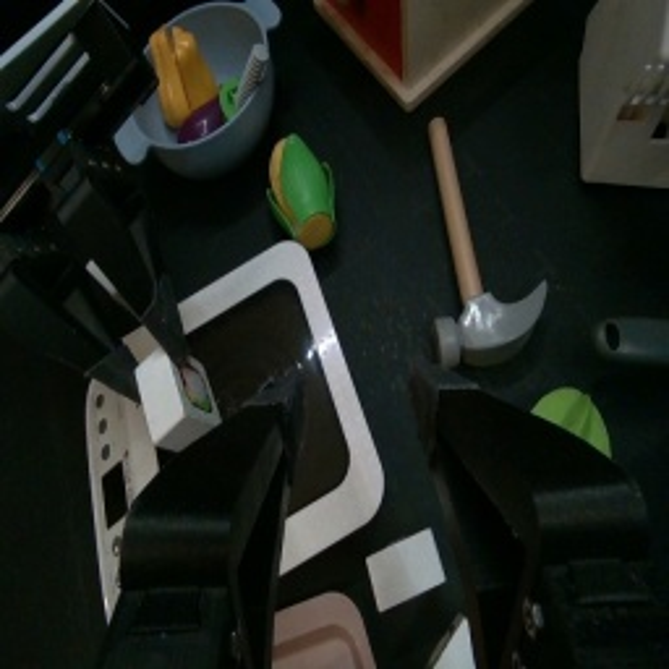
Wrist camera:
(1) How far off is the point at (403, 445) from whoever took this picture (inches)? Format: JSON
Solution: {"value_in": 9.9}
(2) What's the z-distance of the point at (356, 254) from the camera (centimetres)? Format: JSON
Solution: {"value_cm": 29.8}
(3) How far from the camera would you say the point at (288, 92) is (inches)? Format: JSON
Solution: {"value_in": 14.3}
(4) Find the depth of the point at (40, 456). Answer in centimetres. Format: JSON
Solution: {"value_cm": 29.6}
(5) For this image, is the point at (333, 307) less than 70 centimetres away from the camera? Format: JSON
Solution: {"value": true}
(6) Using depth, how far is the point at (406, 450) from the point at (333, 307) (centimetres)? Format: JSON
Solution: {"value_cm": 8.9}
